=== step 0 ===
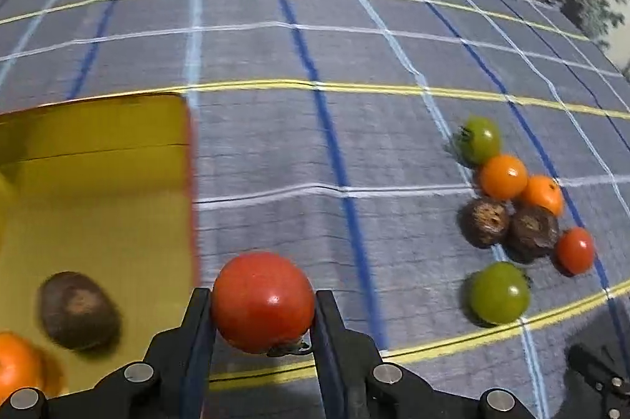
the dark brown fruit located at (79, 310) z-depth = 17 cm
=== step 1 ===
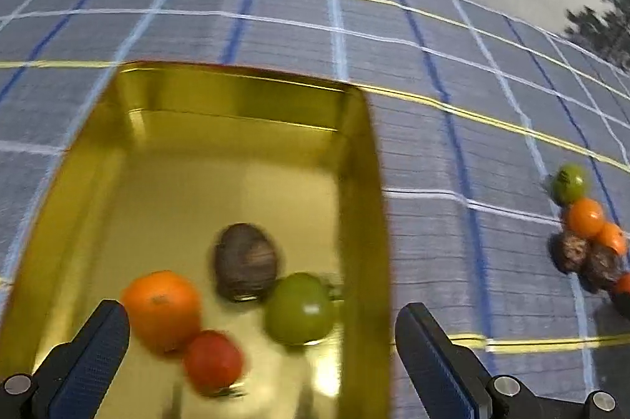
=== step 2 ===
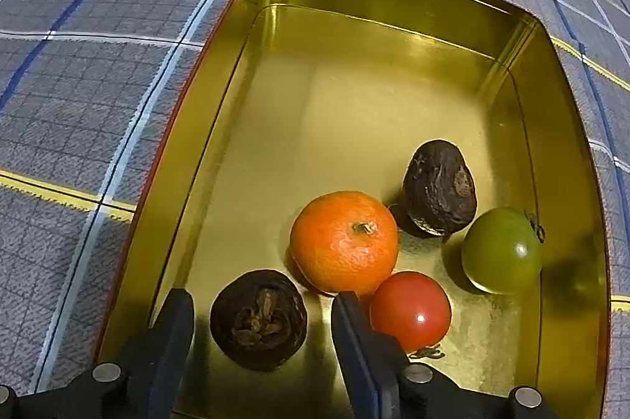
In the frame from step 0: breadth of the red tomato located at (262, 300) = 3 cm
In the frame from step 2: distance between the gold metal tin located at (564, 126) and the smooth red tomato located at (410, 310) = 13 cm
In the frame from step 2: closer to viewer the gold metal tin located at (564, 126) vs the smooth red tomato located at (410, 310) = the smooth red tomato
